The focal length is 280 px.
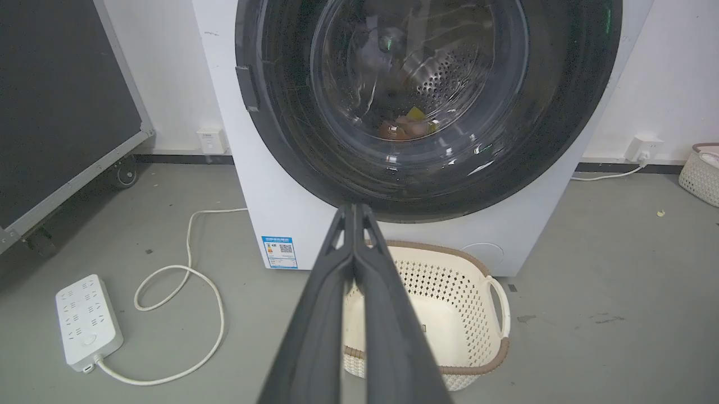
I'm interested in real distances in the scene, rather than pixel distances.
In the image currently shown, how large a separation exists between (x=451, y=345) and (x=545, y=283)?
317mm

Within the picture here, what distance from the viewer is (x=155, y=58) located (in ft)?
3.046

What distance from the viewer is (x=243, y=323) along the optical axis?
0.603 metres

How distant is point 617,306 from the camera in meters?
0.625

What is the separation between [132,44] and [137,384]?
1030mm

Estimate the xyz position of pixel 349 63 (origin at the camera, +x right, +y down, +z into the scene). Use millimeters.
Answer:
(-12, -207, 427)

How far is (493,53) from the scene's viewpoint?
40.6 centimetres

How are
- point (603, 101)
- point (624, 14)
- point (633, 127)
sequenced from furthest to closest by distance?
point (633, 127), point (603, 101), point (624, 14)

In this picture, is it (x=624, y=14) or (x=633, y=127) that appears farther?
(x=633, y=127)

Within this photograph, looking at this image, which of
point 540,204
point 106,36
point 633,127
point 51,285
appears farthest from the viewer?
point 633,127

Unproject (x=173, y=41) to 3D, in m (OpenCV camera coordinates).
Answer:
(-0.619, -0.521, 0.896)

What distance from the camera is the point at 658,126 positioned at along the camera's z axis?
969mm

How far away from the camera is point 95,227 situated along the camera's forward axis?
0.867 meters

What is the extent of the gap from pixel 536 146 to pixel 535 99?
7.1cm

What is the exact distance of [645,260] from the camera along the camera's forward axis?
726 mm

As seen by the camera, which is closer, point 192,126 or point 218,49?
point 218,49

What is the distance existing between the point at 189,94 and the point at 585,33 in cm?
114.7

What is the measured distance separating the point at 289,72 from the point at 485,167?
33.3 centimetres

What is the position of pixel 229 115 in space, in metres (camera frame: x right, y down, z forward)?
(-0.210, -0.132, 0.448)

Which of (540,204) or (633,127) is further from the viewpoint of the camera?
(633,127)

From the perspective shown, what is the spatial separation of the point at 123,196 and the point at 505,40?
1.269 meters

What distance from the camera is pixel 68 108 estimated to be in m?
0.745

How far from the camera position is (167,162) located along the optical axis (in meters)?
1.183
